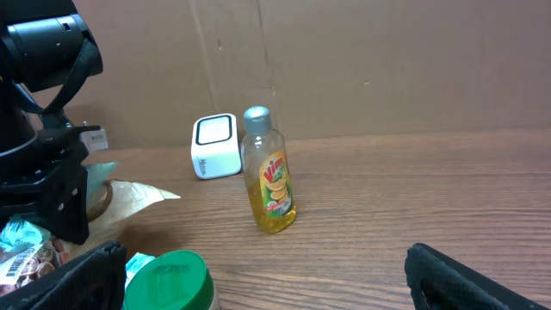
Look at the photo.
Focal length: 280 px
More than 3 cm wide: is that true of the yellow bottle at pixel 263,146? Answer yes or no.

Yes.

Depth of the yellow bottle at pixel 263,146 from the viewer in cm? Roughly is fine.

33

What's the physical length of the yellow bottle at pixel 263,146 in cm? Roughly is fine.

17

